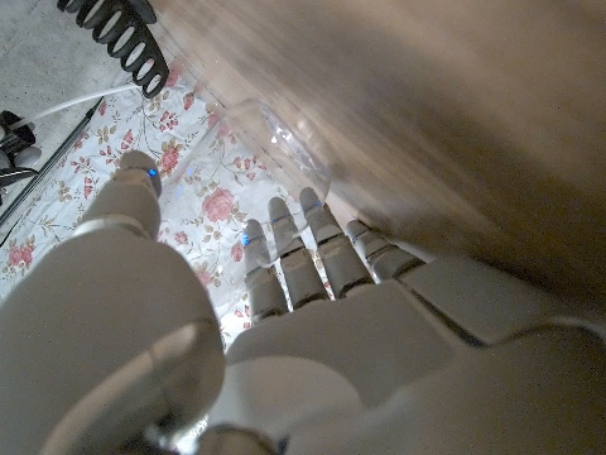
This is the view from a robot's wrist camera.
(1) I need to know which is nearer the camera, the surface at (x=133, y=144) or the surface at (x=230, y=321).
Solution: surface at (x=230, y=321)
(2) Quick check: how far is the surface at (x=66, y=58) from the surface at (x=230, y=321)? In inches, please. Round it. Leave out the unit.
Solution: 31
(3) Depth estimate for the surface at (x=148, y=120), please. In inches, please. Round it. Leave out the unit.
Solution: 29
